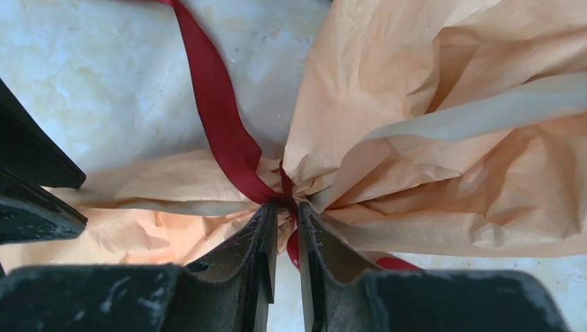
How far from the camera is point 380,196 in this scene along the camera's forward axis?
0.147m

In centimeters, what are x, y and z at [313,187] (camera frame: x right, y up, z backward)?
(1.0, -1.0, -14.7)

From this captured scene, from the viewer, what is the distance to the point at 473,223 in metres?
0.120

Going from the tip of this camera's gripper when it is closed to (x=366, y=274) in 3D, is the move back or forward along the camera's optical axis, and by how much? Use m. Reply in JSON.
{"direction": "back", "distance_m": 0.115}

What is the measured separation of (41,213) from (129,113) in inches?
4.19

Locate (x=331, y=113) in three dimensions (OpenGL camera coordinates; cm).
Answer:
(1.8, 2.5, -13.8)

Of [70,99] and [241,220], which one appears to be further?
[70,99]

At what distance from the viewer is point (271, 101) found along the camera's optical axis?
194 mm

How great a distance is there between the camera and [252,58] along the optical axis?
19.4cm

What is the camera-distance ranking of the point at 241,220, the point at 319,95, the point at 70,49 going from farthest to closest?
1. the point at 70,49
2. the point at 241,220
3. the point at 319,95

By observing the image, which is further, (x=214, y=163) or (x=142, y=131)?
(x=142, y=131)

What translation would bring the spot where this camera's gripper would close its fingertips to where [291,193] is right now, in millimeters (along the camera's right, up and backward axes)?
(3, 8, -1)

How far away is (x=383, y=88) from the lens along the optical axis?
0.434 feet

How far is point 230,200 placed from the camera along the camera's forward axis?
156 millimetres

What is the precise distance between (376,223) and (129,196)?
0.422ft

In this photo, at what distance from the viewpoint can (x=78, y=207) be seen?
0.536 ft

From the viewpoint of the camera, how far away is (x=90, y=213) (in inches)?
6.51

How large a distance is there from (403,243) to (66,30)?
0.267 metres

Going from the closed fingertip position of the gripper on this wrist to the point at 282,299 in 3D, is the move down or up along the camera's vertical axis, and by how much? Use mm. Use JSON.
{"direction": "down", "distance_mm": 71}

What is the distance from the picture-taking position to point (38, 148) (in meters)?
0.138

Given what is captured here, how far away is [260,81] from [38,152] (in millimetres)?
123

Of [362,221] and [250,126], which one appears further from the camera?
[250,126]

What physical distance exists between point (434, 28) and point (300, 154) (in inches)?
2.97

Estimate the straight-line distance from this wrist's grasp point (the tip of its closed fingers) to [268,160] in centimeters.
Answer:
4.4

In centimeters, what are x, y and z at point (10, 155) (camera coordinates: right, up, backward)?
(-12.9, 0.5, -13.5)

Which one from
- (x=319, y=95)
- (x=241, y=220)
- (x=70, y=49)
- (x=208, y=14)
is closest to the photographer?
(x=319, y=95)

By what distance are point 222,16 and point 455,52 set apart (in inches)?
5.59
